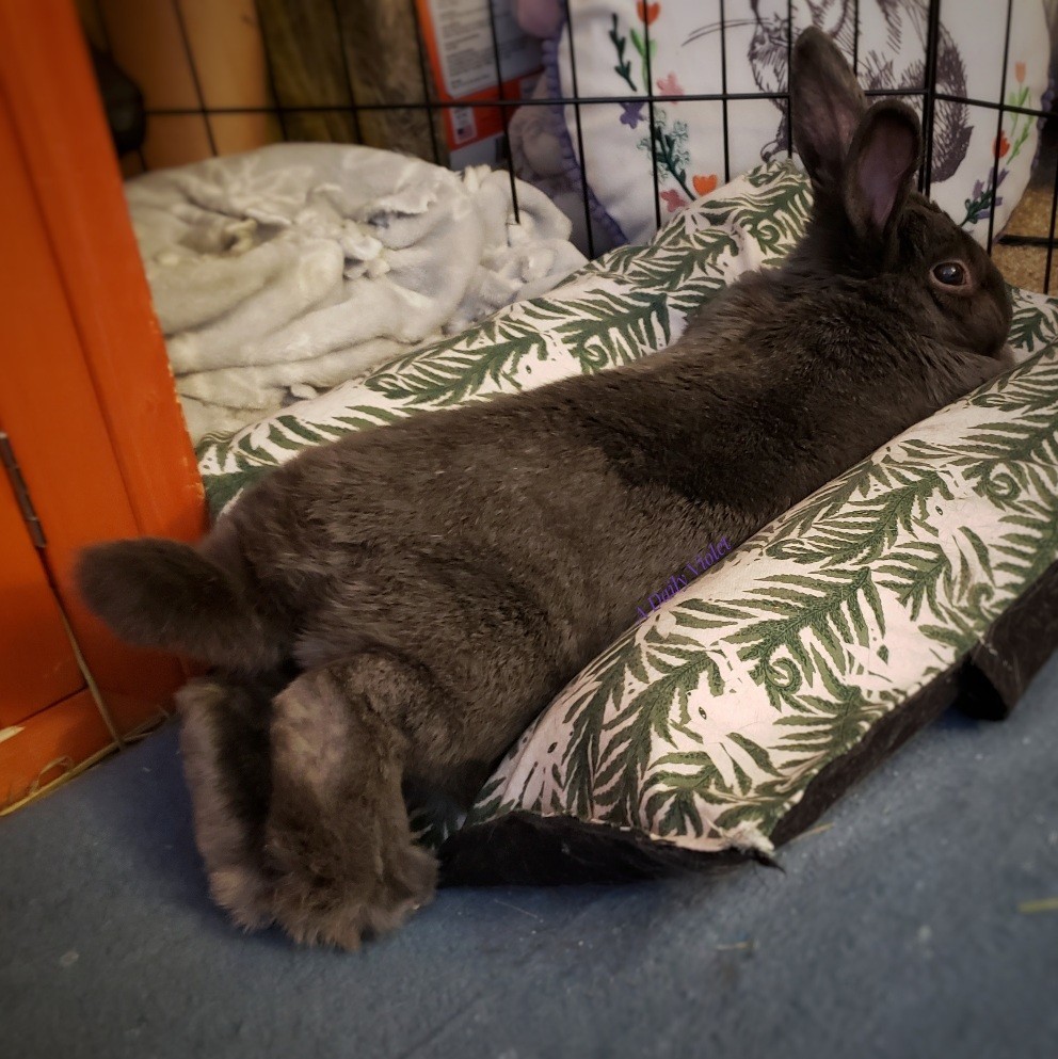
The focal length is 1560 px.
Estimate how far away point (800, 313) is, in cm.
86.8
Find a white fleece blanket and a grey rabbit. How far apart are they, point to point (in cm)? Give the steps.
White fleece blanket: at (327, 266), depth ≈ 97.8 cm
Grey rabbit: at (532, 534), depth ≈ 74.6 cm
Difference across the image ≈ 21.1 cm
Depth difference = 97.8 - 74.6 = 23.2 cm
Distance = sqrt(difference across the image^2 + depth difference^2) = sqrt(21.1^2 + 23.2^2) = 31.4 cm
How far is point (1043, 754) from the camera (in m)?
0.666
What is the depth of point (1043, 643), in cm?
70.7
